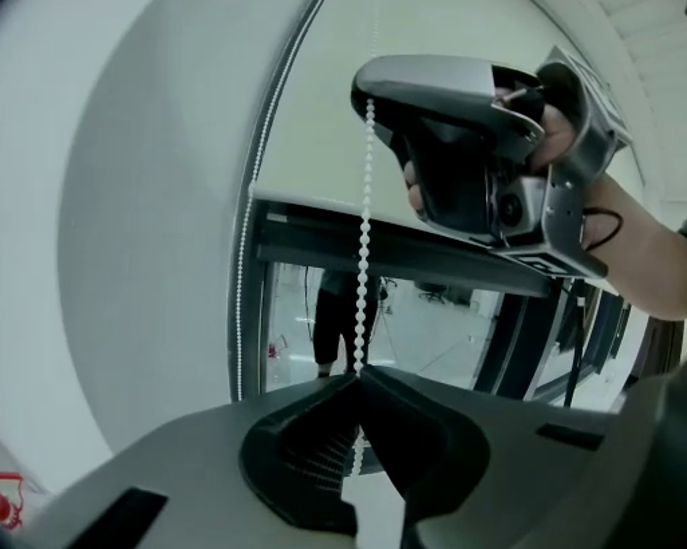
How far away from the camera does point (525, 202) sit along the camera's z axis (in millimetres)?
81

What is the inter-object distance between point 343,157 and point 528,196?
0.244 meters

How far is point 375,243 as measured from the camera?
350mm

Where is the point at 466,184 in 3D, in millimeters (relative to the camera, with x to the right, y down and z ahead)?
(76, -57, 107)

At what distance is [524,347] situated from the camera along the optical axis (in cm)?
55.4

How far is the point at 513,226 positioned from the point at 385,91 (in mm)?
106

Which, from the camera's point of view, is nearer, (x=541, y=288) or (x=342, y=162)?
(x=342, y=162)

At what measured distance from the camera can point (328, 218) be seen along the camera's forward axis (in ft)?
1.090

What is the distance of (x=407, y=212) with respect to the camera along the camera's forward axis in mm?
275

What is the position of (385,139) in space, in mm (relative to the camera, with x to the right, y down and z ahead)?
(30, -101, 132)

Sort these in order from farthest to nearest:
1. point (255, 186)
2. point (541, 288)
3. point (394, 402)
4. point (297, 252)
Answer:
point (541, 288) > point (297, 252) > point (255, 186) > point (394, 402)

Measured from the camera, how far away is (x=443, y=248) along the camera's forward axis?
0.376 m

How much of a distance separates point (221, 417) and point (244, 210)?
0.264 metres

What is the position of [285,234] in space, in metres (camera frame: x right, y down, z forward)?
(-0.095, -0.065, 0.326)

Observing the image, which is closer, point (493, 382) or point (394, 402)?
point (394, 402)

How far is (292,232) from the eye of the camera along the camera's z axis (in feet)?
1.073

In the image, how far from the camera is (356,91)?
0.094 meters

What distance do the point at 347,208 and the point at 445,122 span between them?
7.37 inches

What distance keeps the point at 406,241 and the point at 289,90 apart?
0.321 metres

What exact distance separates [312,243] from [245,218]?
0.114 metres

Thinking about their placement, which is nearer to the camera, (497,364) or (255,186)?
(255,186)

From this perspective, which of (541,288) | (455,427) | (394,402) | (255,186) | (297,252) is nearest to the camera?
(455,427)

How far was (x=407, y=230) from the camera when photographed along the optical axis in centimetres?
35.8
